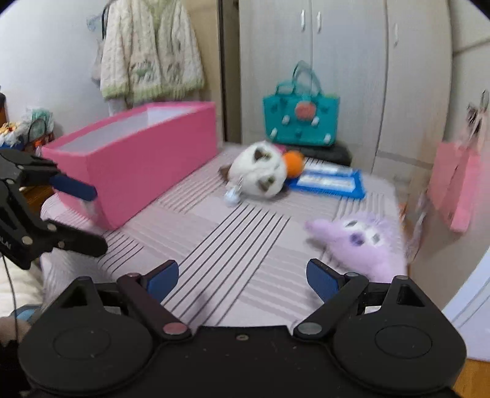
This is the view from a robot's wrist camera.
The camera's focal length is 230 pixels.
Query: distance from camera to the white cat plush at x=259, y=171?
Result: About 29.5 cm from the camera.
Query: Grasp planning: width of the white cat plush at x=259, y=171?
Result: 7.8 cm wide.
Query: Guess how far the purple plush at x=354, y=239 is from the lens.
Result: 20.7 cm, roughly.
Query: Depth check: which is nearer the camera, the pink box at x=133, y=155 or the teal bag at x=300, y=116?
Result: Looks like the pink box.
